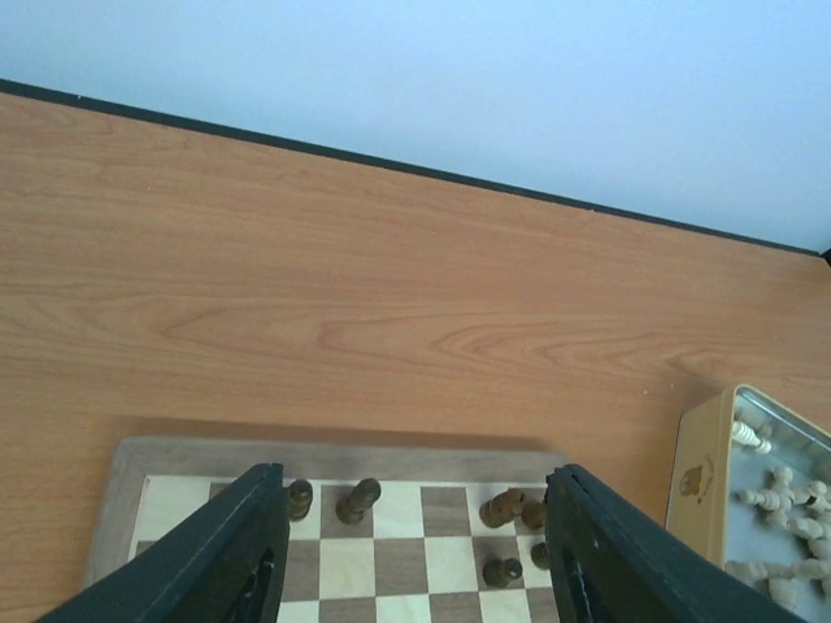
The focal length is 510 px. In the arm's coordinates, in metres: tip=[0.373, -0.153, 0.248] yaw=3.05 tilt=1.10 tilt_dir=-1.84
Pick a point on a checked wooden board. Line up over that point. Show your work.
Checked wooden board: at (405, 565)
Spot straight below the gripper: (276, 620)
Gap right in the picture ≈ 0.066 m
Gap up in the picture ≈ 0.028 m
Picture right, in the arm's axes = (cos(yaw), sin(yaw)) = (cos(3.05), sin(3.05)) = (-0.996, 0.091)
Picture up, in the arm's axes = (-sin(yaw), cos(yaw)) = (-0.091, -0.996)
Move = gap right × picture right + gap up × picture up = 0.066 × (-0.996, 0.091) + 0.028 × (-0.091, -0.996) = (-0.068, -0.022) m
Target = tip + move = (0.373, -0.153) + (-0.068, -0.022) = (0.305, -0.175) m
Distance to move = √((-0.068)² + (-0.022)²) = 0.071 m
Already lined up (within 0.02 m)? 0.071 ≥ 0.02, so no
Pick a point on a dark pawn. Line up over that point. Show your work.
Dark pawn: at (497, 571)
Spot straight below the gripper: (276, 620)
Gap right in the picture ≈ 0.117 m
Gap up in the picture ≈ 0.026 m
Picture right, in the arm's axes = (cos(yaw), sin(yaw)) = (cos(3.05), sin(3.05)) = (-0.996, 0.091)
Picture up, in the arm's axes = (-sin(yaw), cos(yaw)) = (-0.091, -0.996)
Move = gap right × picture right + gap up × picture up = 0.117 × (-0.996, 0.091) + 0.026 × (-0.091, -0.996) = (-0.119, -0.015) m
Target = tip + move = (0.373, -0.153) + (-0.119, -0.015) = (0.254, -0.168) m
Distance to move = √((-0.119)² + (-0.015)²) = 0.120 m
Already lined up (within 0.02 m)? 0.120 ≥ 0.02, so no
